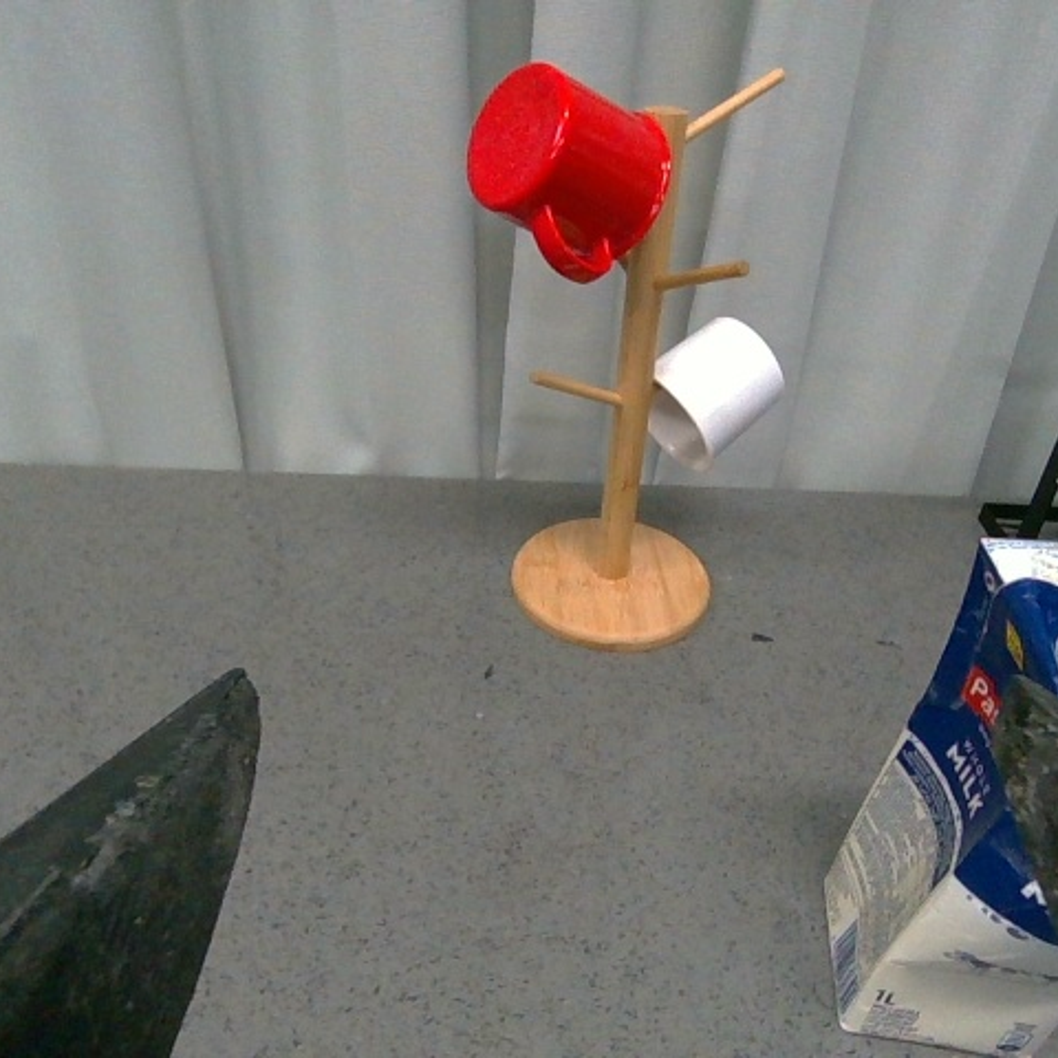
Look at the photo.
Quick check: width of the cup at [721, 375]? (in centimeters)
6.4cm.

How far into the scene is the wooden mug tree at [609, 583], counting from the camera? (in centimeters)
57.6cm.

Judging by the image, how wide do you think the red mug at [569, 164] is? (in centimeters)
9.2cm.

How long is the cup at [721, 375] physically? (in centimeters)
9.0cm.

